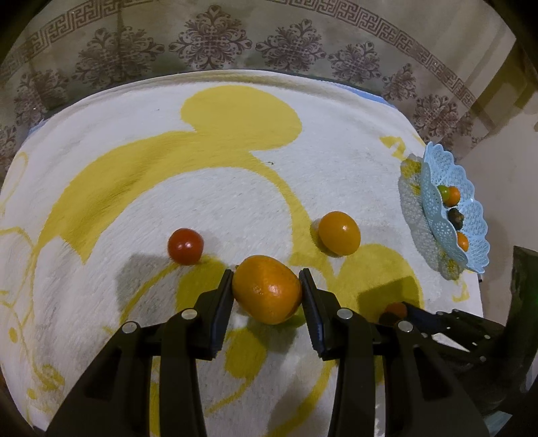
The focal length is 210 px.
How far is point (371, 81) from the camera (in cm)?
36.7
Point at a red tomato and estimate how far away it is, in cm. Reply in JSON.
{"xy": [186, 246], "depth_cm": 14.1}
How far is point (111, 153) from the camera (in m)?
0.17
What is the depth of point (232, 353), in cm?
13.6
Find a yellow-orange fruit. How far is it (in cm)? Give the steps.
Position in the image: (340, 233)
Edge pixels: (325, 246), (353, 220)
Size in pixels = √((353 - 325)² + (246 - 220)²) = 38 px
Real size ≈ 3.3 cm
Depth = focal length · real size / size in pixels = 210 · 3.3 / 38 = 18.2 cm
